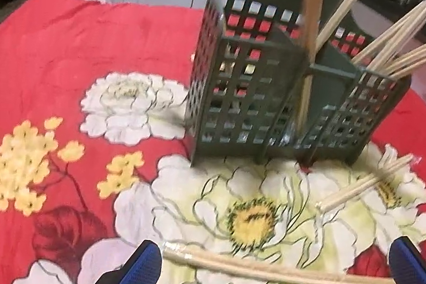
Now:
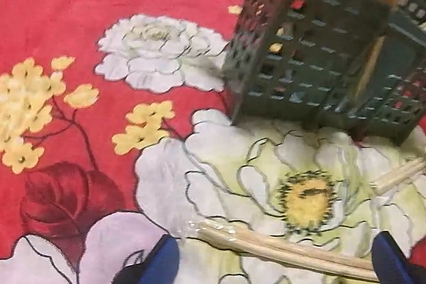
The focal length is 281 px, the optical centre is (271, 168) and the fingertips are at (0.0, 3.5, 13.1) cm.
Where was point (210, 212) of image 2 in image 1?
[171, 237]
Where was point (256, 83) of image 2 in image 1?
[204, 131]
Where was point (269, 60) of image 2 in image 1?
[211, 113]
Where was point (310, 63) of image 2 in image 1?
[246, 110]
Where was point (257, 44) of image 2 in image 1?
[200, 100]
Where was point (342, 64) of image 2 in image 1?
[275, 106]
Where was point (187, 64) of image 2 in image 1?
[153, 117]
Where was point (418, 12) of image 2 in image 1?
[357, 39]
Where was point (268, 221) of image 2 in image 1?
[218, 242]
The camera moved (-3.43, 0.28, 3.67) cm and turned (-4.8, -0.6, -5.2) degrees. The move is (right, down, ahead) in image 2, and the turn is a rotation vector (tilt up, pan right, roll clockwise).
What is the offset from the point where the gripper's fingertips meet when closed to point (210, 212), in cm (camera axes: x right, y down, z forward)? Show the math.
Match in image 1: (171, 237)
Lens distortion: too large to triangulate
Estimated depth ≈ 12.9 cm
Right of the camera = (x - centre x) * depth / focal length = (210 - 271) * 12.9 / 281 = -2.8 cm
Down from the camera = (y - centre y) * depth / focal length = (212 - 168) * 12.9 / 281 = 2.0 cm
Offset = (right, down, depth) - fingertips = (-2.8, 2.0, 12.9) - (0.0, 3.5, 13.1) = (-2.8, -1.5, -0.2) cm
Between the fingers? maybe
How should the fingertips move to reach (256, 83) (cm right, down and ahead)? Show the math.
Match in image 1: (204, 131)
Lens distortion: small
Corrected for the turn = (204, 131) rotated by (4.8, 0.6, 5.2) degrees = (211, 101)
Disparity in x = 211 - 256 = -45 px
Pixels from centre = 211 - 271 = -60 px
Depth = (focal length * move right - pixels from centre * move ahead) / disparity = (281 * (-3.43) - (-60) * 3.67) / (-45) = (-963.83 - (-220.2)) / (-45) = -743.63 / (-45) = 16.5 cm
Right of the camera = (x - centre x) * depth / focal length = (256 - 271) * 16.5 / 281 = -0.9 cm
Down from the camera = (y - centre y) * depth / focal length = (83 - 168) * 16.5 / 281 = -5.0 cm
Offset = (right, down, depth) - fingertips = (-0.9, -5.0, 16.5) - (0.0, 3.5, 13.1) = (-0.9, -8.5, 3.4) cm
Between the fingers? no
